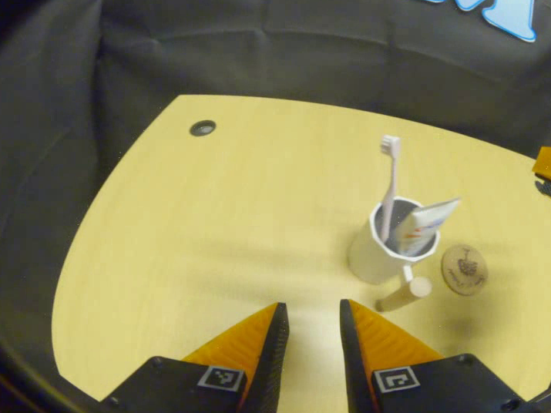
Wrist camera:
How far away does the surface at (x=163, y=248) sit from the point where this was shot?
~31.7cm
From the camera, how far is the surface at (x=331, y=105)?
~55.0cm
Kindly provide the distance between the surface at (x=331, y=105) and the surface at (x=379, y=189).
~31.0cm
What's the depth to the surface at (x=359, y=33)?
~39.2cm
